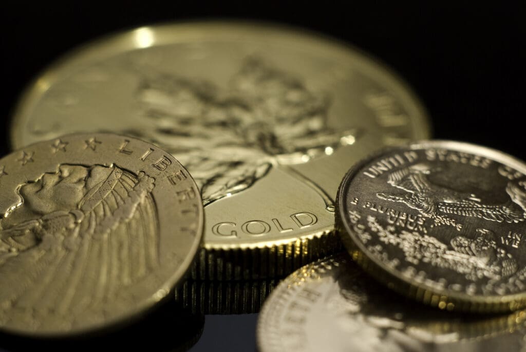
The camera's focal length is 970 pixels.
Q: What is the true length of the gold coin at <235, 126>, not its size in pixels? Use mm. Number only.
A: 28
